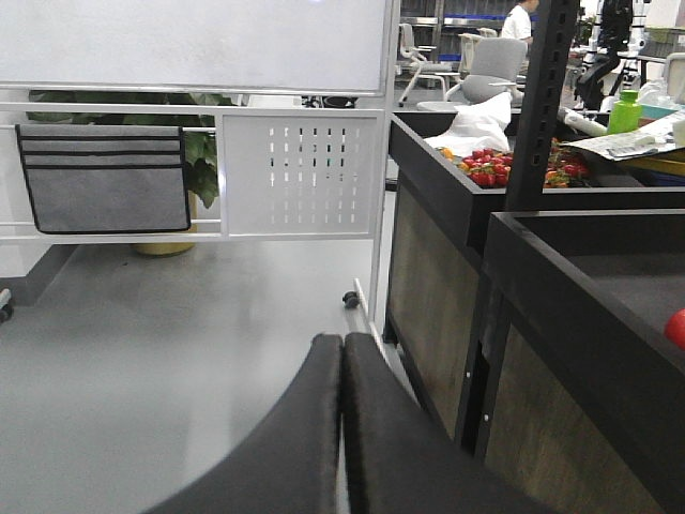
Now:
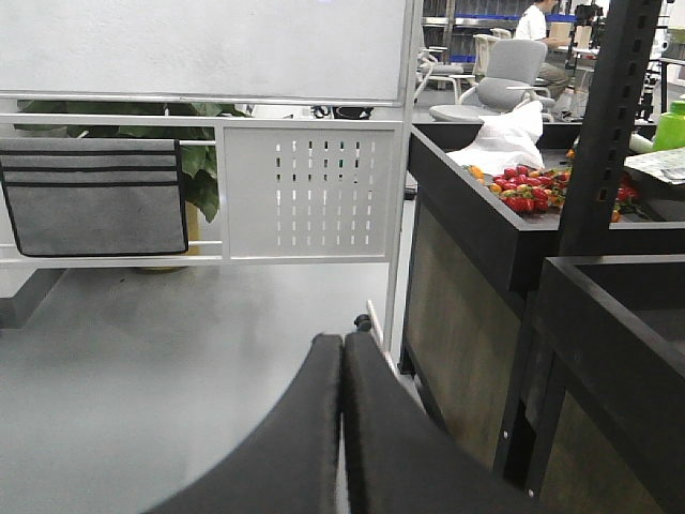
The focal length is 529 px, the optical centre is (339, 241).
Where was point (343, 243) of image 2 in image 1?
[330, 221]
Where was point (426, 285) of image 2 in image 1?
[406, 257]
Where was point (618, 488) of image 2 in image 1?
[546, 393]
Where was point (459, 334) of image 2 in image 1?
[432, 296]
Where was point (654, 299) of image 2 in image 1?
[581, 246]
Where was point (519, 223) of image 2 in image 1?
[476, 189]
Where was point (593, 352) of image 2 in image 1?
[523, 281]
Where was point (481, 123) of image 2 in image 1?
[455, 112]
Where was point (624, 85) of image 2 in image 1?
[550, 69]
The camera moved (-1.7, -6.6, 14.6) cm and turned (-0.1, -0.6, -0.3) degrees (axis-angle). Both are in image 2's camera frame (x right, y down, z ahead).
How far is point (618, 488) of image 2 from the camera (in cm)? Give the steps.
Match in image 1: (546, 393)
Lens distortion: small
Without the rotation = (546, 393) rotated by (0.1, 0.6, 0.3) degrees = (552, 394)
Parallax in y = 394 - 488 = -94 px
Pixels from centre = 394 - 241 = 153 px
Depth = (focal length * move down - pixels from centre * move ahead) / parallax = (529 * (-6.6) - 153 * 14.6) / (-94) = (-3491.4 - 2233.8) / (-94) = -5725.2 / (-94) = 60.9 cm
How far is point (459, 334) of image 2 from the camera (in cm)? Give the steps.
Match in image 1: (432, 296)
Lens distortion: small
Without the rotation = (432, 296) rotated by (0.1, 0.6, 0.3) degrees = (437, 296)
Parallax in y = 296 - 334 = -38 px
Pixels from centre = 296 - 241 = 55 px
Depth = (focal length * move down - pixels from centre * move ahead) / parallax = (529 * (-6.6) - 55 * 14.6) / (-38) = (-3491.4 - 803) / (-38) = -4294.4 / (-38) = 113.0 cm
